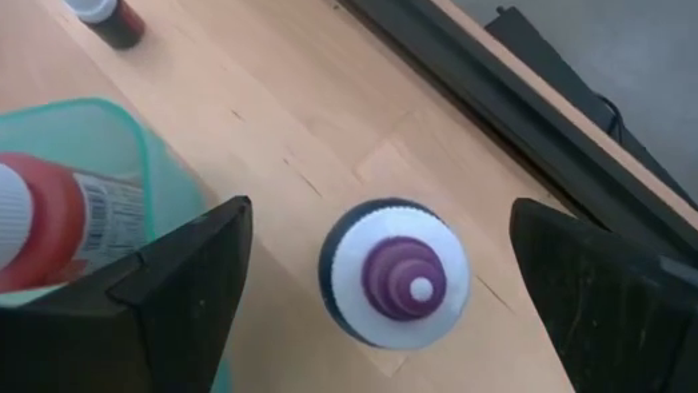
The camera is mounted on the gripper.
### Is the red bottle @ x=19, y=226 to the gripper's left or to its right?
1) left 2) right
1

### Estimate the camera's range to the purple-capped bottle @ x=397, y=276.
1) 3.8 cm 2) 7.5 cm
2

